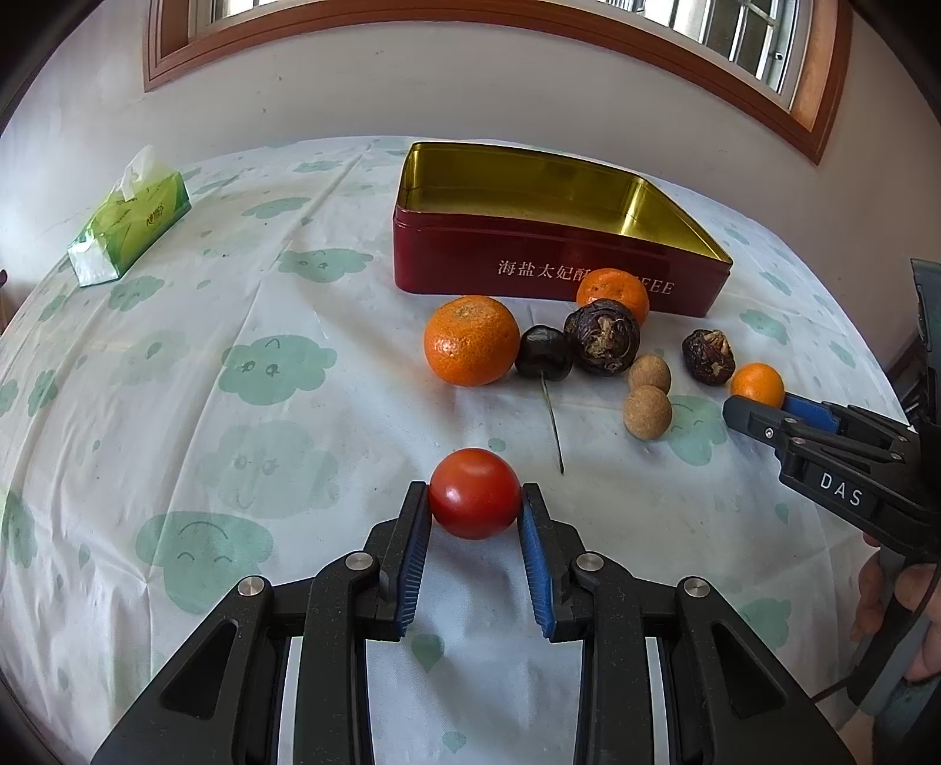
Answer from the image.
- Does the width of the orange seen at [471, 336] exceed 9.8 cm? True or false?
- False
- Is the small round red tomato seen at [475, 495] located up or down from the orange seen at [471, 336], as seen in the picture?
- Down
